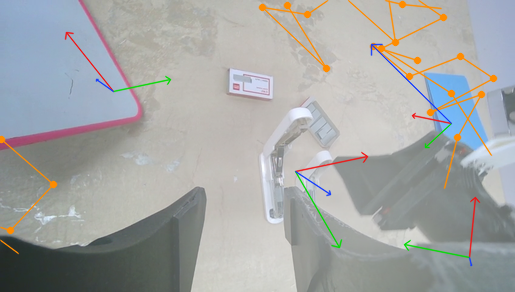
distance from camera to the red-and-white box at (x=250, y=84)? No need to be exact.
383 mm.
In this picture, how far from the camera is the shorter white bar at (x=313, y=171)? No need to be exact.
Estimated at 370 mm.
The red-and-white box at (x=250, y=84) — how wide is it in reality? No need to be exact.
I'd estimate 38 mm.
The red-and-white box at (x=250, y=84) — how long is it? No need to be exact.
68 mm or so.
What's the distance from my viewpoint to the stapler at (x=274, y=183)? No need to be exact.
I'd say 364 mm.
